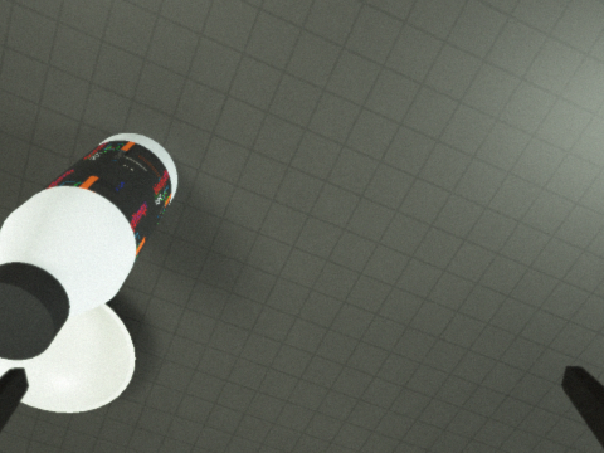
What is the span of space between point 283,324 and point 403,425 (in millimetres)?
123

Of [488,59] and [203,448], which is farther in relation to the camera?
[203,448]

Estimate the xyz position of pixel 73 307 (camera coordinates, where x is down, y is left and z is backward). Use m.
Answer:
(0.029, 0.081, -0.175)

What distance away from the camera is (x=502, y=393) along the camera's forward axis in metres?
0.35

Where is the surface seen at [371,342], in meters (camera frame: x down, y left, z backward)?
(0.077, -0.046, -0.336)

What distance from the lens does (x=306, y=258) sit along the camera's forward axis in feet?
1.01

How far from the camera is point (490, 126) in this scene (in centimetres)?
27.6

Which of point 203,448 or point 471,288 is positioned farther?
point 203,448

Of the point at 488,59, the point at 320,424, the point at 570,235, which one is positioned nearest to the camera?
the point at 488,59

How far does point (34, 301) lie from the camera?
0.499 ft

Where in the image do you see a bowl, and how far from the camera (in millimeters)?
(73, 364), 335 millimeters

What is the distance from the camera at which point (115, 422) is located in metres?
0.36

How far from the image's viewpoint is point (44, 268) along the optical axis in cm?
16.5

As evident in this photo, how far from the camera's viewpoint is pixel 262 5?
0.814 feet

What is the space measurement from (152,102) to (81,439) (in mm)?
263

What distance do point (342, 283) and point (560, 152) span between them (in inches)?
5.63

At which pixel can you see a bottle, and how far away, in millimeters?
(69, 247), 174 millimeters

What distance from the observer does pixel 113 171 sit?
0.725ft

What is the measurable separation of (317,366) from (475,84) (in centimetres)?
20.2
